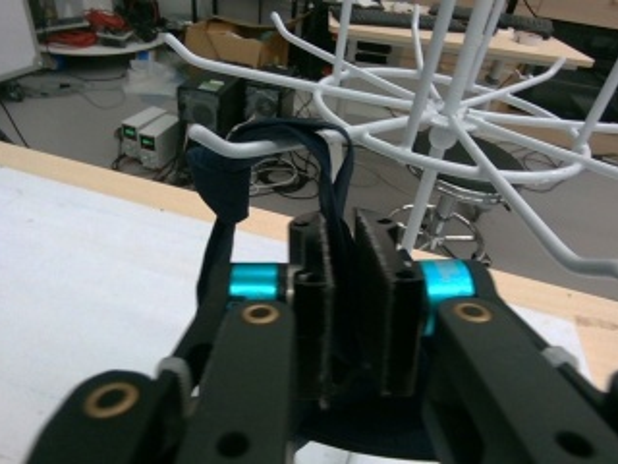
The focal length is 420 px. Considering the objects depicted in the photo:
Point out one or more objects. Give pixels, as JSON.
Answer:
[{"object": "dark navy strap", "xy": [219, 182]}]

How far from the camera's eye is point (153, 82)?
2455 millimetres

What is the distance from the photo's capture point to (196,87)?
153.8 centimetres

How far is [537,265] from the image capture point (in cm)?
163.4

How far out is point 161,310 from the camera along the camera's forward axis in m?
0.324

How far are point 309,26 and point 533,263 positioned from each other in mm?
1791

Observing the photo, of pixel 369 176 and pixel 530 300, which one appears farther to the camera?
pixel 369 176

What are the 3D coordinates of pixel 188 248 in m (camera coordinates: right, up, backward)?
(-0.111, -0.015, -0.384)

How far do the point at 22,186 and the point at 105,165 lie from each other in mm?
1441

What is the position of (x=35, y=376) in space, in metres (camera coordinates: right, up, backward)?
(-0.179, -0.094, -0.266)

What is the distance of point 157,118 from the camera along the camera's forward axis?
1.767 meters

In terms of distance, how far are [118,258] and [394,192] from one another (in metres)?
1.700

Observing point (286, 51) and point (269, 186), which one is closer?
point (269, 186)

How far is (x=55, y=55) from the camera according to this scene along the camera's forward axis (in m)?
2.444

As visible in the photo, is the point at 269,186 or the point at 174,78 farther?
the point at 174,78

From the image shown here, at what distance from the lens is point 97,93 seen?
7.531ft

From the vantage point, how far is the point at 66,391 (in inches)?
10.31

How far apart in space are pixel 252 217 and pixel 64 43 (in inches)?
104.78
